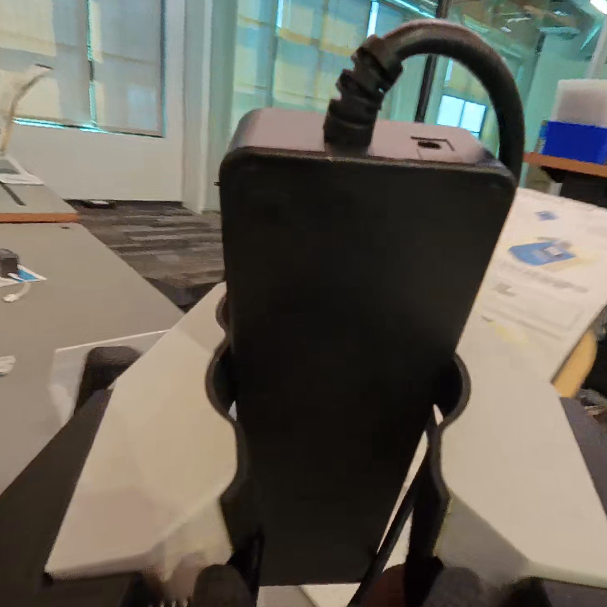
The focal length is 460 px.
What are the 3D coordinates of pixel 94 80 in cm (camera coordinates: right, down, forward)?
(-204.9, -218.8, 493.0)

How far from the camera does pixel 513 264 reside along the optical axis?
49.5 cm

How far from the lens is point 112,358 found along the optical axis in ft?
1.26

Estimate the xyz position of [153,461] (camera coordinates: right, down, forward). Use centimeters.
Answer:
(-2.4, 2.6, 7.6)

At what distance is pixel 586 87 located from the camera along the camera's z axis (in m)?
1.38

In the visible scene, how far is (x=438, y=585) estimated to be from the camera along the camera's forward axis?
0.185 feet

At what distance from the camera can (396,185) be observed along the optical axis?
2.97 inches

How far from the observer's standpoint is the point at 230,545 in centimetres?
7.1

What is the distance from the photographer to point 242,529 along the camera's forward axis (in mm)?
73

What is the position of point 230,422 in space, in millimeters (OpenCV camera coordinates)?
(-13, 22, 83)

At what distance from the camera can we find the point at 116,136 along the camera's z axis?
203.41 inches

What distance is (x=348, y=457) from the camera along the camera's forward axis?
0.12 m
